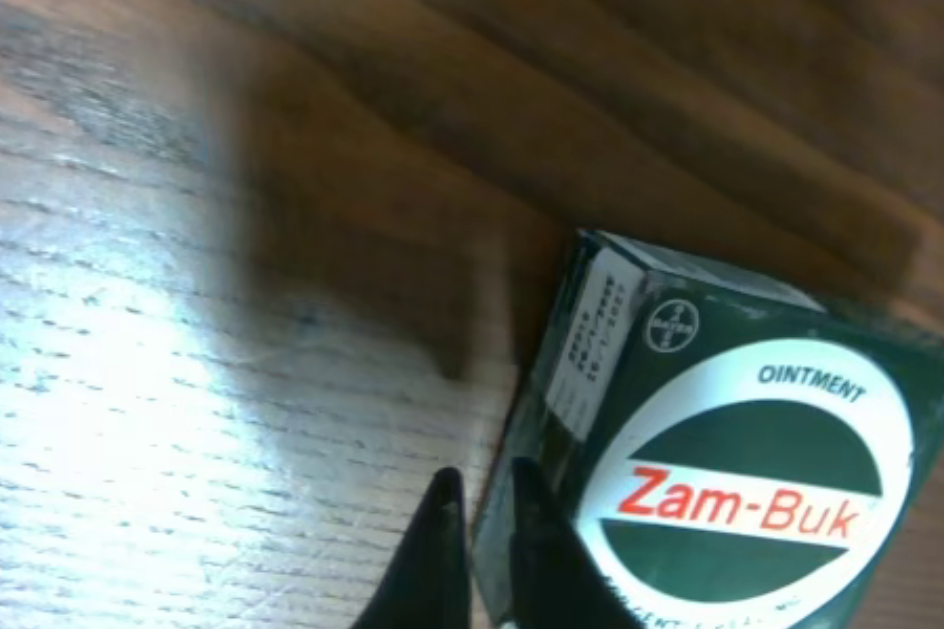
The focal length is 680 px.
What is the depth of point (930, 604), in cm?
15.7
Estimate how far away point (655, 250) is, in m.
0.10
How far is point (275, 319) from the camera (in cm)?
10.1
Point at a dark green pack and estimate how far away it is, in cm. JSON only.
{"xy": [739, 407], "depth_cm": 9.1}
